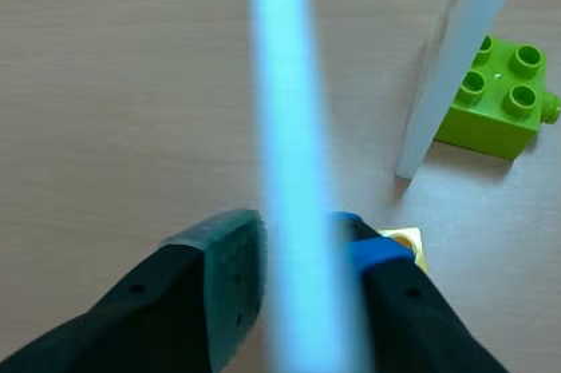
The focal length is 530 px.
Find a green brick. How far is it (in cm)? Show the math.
Pixel: (494, 102)
Edge pixels: (482, 152), (536, 48)
Size in pixels = √((536 - 482)² + (152 - 48)²) = 117 px
Physical size ≈ 3.8 cm
Depth = focal length · physical size / size in pixels = 530 · 3.8 / 117 = 17.2 cm
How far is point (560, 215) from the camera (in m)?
0.178
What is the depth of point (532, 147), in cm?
18.7
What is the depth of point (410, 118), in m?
0.175
